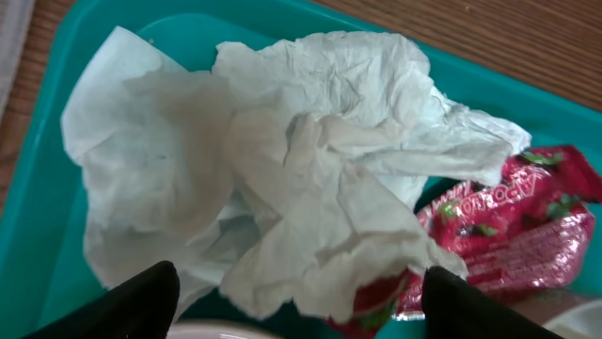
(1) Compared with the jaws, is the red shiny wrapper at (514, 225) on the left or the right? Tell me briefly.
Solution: Should be right.
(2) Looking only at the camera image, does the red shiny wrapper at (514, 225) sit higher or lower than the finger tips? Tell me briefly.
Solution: In the camera image, the red shiny wrapper at (514, 225) appears higher than the finger tips.
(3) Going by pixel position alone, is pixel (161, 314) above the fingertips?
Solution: No.
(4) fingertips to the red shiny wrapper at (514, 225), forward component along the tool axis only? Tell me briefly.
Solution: Around 3.4 cm to go.
